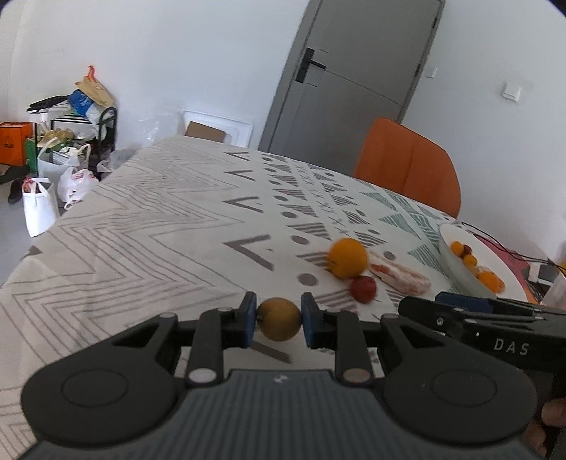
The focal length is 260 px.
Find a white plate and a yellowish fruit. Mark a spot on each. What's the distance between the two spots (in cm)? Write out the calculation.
White plate: pixel (451, 234), depth ≈ 37.8 cm
Yellowish fruit: pixel (278, 315), depth ≈ 12.6 cm
Difference in the image plane ≈ 29.2 cm
Depth difference = 37.8 - 12.6 = 25.2 cm
Distance = √(difference in the image plane² + depth difference²) = √(29.2² + 25.2²) = 38.6 cm
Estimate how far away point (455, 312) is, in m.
0.13
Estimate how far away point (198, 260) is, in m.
0.20
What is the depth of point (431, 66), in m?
1.26
